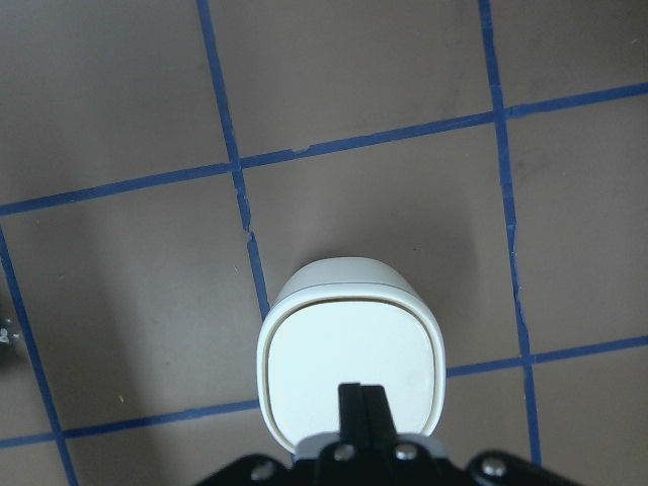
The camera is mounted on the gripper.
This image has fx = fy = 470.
**How far does the camera sit from the spot at <534, 175>? Answer in mm. Answer in a sentence.**
Its depth is about 429 mm.

**How far from the spot at <322, 468> is the spot at <38, 104>? Answer in mm. Tell me briefly.**
About 442 mm apart.

**Let me know the depth of the spot at <19, 186>. Answer in mm. Answer in a sentence.**
The camera is 434 mm from the spot at <19, 186>.

**Tell me if the spot at <38, 104> is beyond 840 mm from the camera.**
No.

